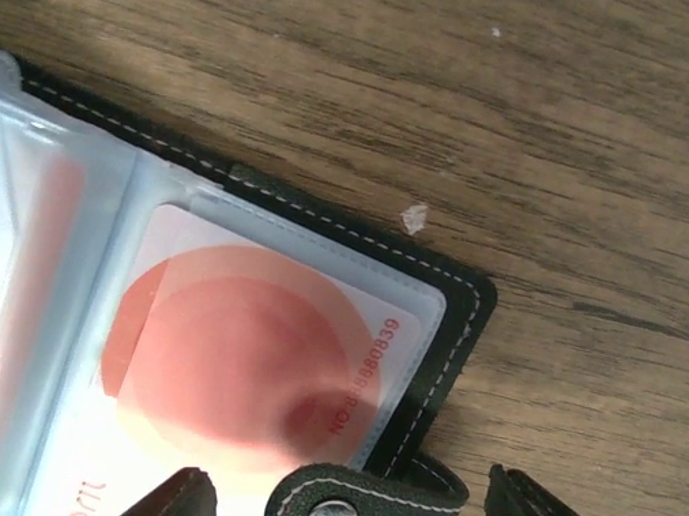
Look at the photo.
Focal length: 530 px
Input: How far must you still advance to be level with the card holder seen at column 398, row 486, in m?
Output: Roughly 0.006 m.
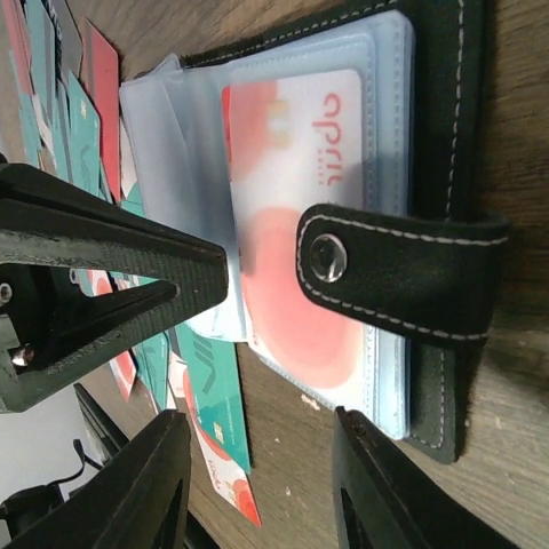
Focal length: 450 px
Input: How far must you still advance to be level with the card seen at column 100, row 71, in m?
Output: Roughly 0.182 m.
